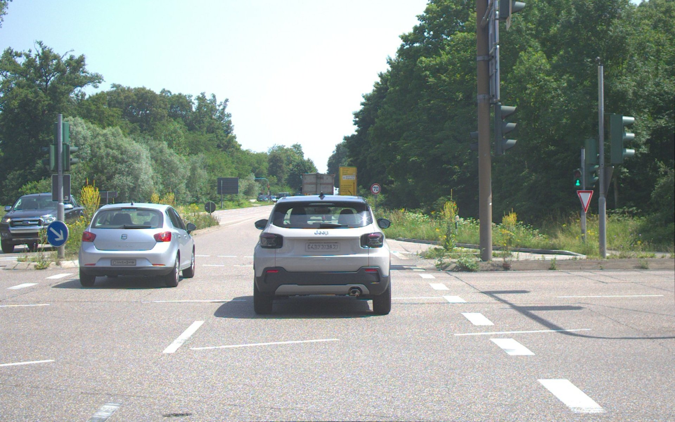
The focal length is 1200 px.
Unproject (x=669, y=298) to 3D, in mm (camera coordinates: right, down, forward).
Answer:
(5029, 1375, 18101)

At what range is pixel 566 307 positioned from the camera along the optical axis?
16755mm

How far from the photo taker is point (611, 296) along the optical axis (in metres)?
18.6

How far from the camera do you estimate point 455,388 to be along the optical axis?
9.49 meters

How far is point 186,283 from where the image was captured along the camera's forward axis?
21441mm

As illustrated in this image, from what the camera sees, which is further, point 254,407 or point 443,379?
point 443,379

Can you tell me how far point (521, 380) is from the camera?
32.3 ft

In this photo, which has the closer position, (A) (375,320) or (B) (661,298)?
(A) (375,320)

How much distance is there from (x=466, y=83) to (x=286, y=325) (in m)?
50.7

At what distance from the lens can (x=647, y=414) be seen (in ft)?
27.6

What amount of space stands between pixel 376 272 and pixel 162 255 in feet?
20.4

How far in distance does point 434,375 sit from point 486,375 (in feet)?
1.42

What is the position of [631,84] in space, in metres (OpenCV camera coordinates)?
(11.83, -4.86, 48.09)

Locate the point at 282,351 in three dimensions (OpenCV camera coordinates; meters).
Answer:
(-0.52, 1.41, 11.76)

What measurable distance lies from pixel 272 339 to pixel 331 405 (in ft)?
14.7

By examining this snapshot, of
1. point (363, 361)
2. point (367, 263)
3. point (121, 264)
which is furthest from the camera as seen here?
point (121, 264)

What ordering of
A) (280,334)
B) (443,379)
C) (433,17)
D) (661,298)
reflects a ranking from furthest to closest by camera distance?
(433,17), (661,298), (280,334), (443,379)

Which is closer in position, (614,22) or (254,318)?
(254,318)

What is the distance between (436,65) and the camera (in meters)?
68.6

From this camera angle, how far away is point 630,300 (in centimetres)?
1776

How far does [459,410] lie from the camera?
8553 millimetres

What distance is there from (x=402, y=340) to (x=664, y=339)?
9.31 ft

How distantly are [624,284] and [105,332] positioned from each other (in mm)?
10952
